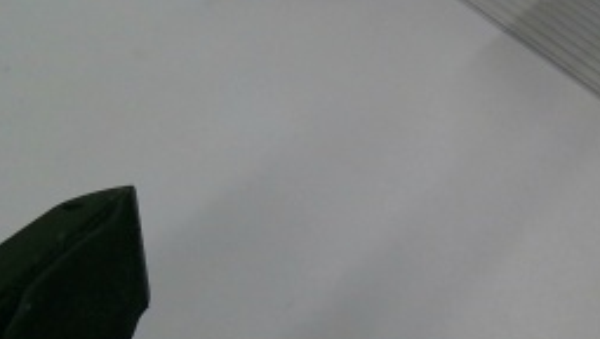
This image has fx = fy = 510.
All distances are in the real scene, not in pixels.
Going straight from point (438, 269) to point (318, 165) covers 8 centimetres.
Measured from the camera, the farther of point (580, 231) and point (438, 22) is point (438, 22).
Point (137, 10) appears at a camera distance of 31 centimetres.
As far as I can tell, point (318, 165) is 26 centimetres from the camera.
